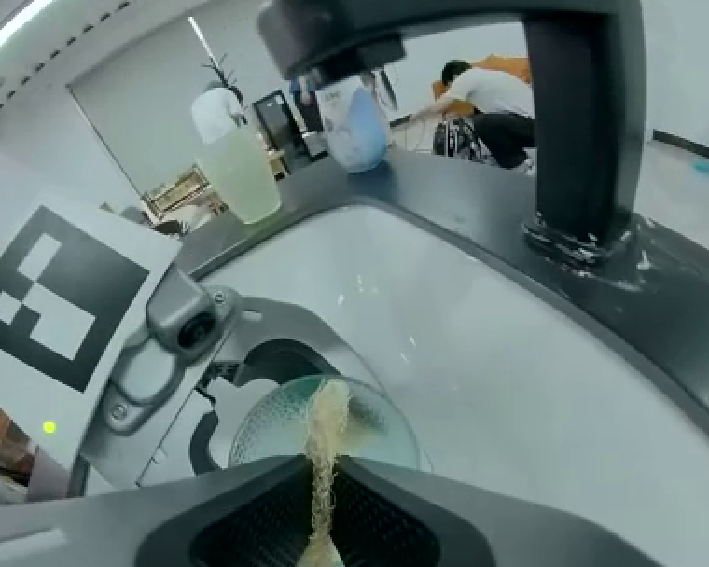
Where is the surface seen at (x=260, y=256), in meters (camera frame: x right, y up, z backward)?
(-0.098, 0.030, -0.285)

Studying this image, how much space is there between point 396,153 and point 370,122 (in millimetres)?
68

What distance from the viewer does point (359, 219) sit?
0.893 ft

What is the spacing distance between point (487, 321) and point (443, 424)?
59 mm

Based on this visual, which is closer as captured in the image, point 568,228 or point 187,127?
point 568,228

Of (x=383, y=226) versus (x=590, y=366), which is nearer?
(x=590, y=366)

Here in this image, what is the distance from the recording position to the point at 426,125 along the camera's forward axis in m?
3.535

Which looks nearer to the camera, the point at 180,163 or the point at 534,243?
the point at 534,243

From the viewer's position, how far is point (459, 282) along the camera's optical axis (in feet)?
0.538

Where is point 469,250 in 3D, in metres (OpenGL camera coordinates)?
(0.072, 0.021, -0.174)

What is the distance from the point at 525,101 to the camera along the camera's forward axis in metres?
1.603

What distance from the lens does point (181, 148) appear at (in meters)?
3.170

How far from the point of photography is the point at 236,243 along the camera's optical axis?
30.7cm

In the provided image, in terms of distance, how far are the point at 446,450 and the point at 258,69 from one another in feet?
14.238

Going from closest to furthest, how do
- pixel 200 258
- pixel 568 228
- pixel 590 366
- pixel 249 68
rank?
pixel 590 366 → pixel 568 228 → pixel 200 258 → pixel 249 68

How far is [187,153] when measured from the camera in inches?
127.04

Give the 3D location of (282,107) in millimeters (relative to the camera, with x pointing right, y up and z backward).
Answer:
(-785, 2052, -2967)

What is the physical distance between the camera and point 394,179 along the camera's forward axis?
0.951 feet

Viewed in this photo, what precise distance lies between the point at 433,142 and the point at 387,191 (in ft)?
6.694

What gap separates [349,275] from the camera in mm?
211

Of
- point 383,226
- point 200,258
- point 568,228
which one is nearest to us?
point 568,228

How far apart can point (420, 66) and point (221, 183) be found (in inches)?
180.91

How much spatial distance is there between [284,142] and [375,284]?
3497mm
